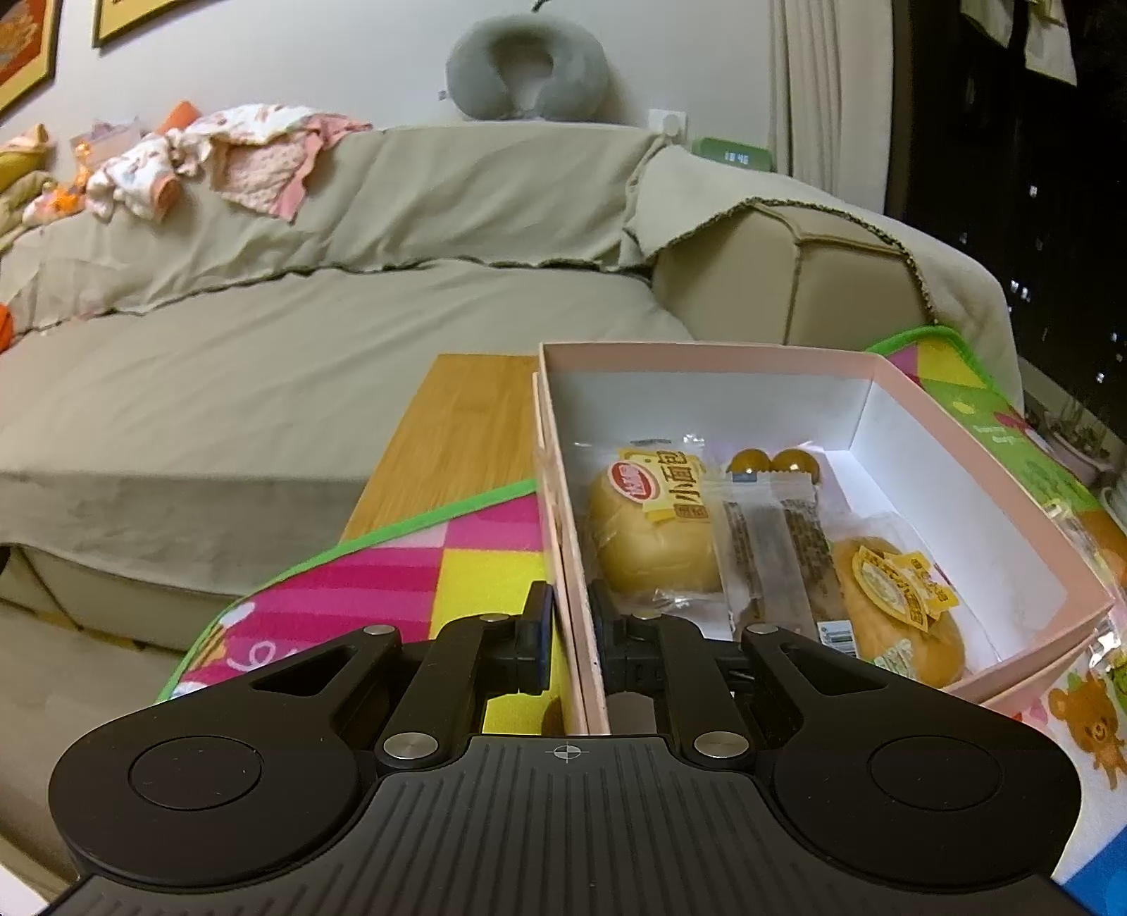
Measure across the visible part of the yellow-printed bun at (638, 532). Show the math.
Real span ~ 4.3 cm
Endpoints: (592, 536), (710, 528)
Span in the image = sqrt((710 - 592)**2 + (536 - 528)**2) = 118 px
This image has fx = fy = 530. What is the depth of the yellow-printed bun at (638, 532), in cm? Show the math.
Distance from the camera = focal length * real span / span in the image = 530 * 4.3 / 118 = 19.3 cm
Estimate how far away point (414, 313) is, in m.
0.658
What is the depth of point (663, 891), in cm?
3.6
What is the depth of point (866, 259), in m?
0.363
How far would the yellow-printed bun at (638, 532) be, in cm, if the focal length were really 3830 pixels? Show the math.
Distance from the camera = focal length * real span / span in the image = 3830 * 4.3 / 118 = 139.6 cm
